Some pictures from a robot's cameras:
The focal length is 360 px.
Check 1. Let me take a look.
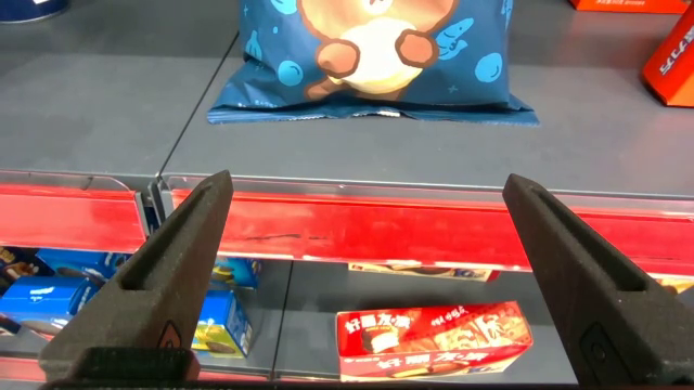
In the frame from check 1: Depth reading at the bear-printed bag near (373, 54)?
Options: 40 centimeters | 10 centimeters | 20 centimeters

20 centimeters

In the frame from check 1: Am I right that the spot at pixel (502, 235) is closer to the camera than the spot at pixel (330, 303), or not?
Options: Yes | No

Yes

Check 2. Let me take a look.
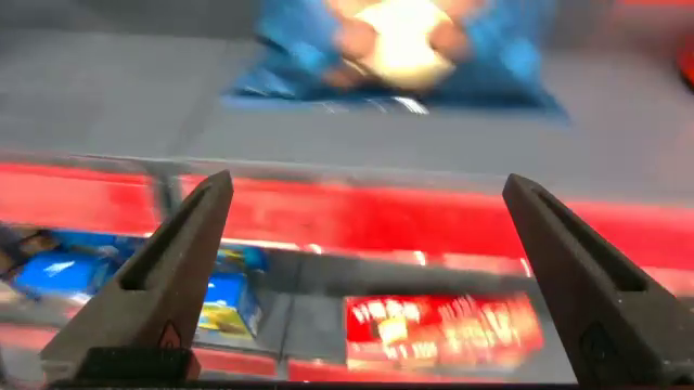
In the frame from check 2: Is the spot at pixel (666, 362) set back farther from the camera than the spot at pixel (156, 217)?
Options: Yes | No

No

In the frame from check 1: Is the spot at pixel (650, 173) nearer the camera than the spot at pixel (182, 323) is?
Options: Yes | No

No

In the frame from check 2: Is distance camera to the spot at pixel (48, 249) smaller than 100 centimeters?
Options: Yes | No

Yes

